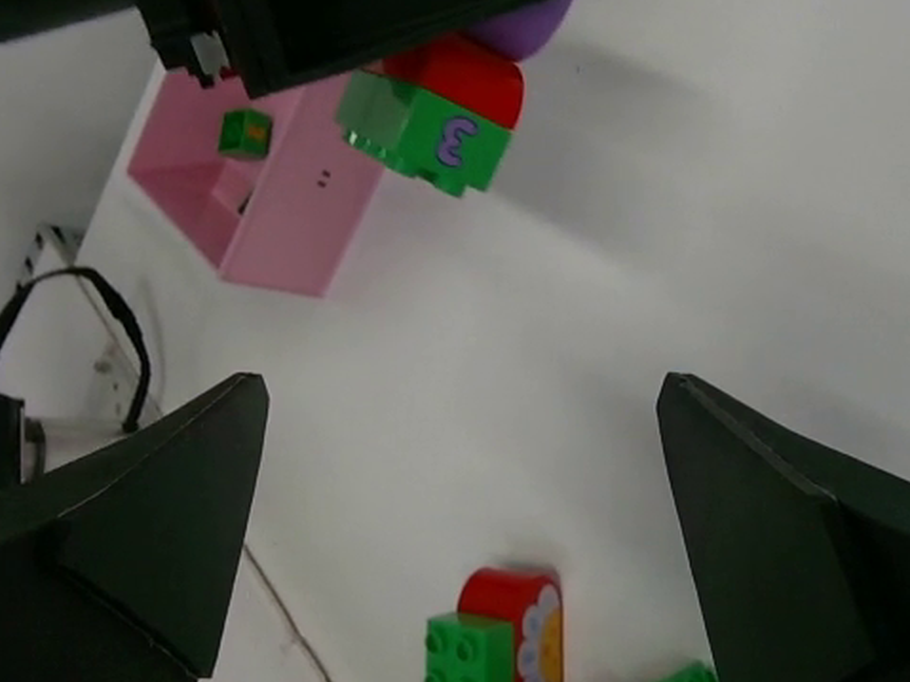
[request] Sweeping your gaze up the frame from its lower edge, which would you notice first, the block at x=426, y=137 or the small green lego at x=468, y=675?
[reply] The small green lego
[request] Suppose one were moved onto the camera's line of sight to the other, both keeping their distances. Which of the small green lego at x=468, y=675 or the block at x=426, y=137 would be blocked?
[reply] The small green lego
